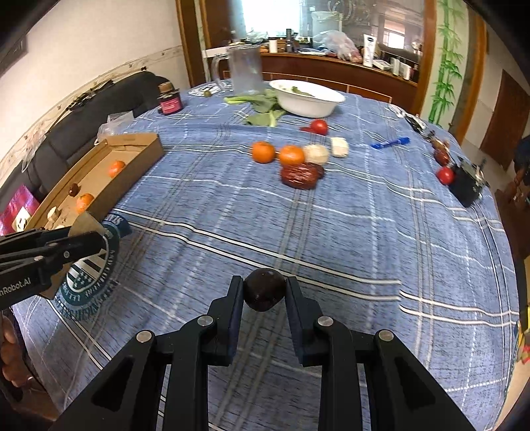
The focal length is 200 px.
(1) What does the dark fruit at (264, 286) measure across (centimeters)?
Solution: approximately 2.7 cm
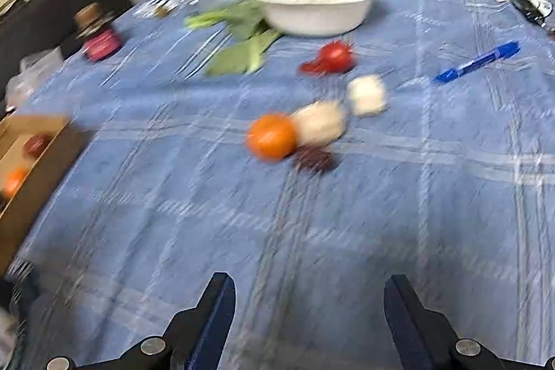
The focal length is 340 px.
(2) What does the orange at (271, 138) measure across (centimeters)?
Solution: approximately 3.5 cm
